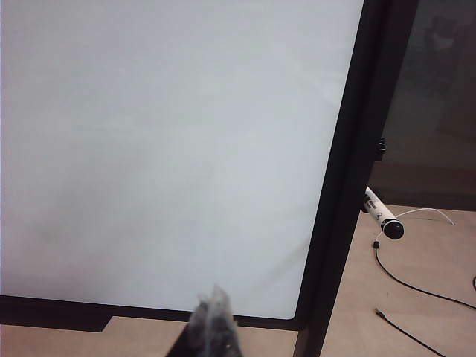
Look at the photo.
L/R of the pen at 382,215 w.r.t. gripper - Right.
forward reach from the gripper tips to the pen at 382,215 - 167mm.
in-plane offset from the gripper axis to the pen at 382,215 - Right 124mm, down 95mm.
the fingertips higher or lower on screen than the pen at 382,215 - Lower.
